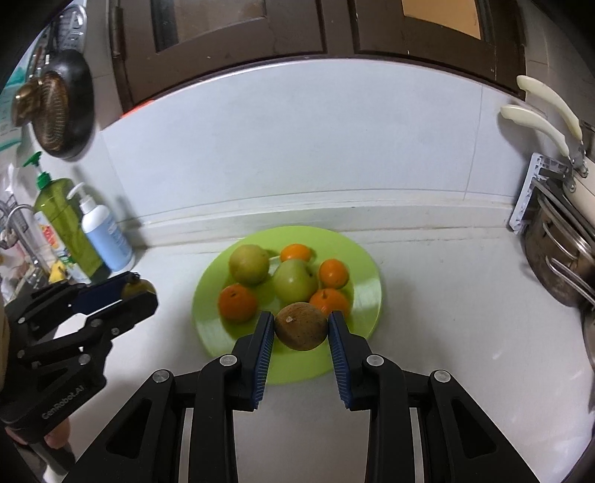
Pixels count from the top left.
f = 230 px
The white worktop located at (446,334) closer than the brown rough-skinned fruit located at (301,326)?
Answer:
no
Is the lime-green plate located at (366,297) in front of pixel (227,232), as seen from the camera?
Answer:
yes
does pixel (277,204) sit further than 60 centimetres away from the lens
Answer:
no
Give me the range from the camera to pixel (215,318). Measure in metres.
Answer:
0.242 metres
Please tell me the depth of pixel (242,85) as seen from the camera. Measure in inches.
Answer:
8.5 inches
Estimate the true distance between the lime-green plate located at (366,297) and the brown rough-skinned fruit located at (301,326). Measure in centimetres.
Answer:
14.5 centimetres
